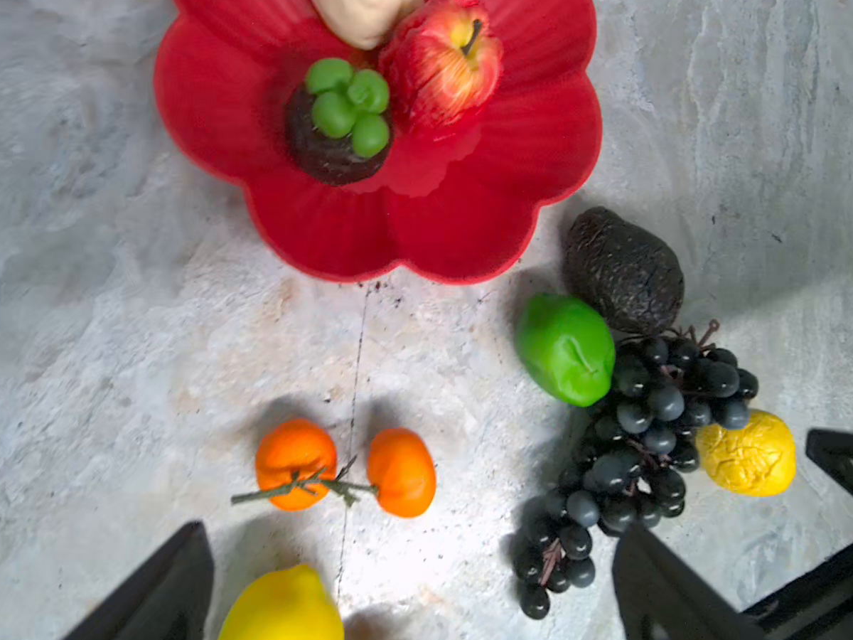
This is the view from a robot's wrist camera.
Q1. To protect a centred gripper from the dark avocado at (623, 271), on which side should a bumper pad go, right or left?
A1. Right

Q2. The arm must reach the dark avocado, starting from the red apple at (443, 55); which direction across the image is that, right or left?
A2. Right

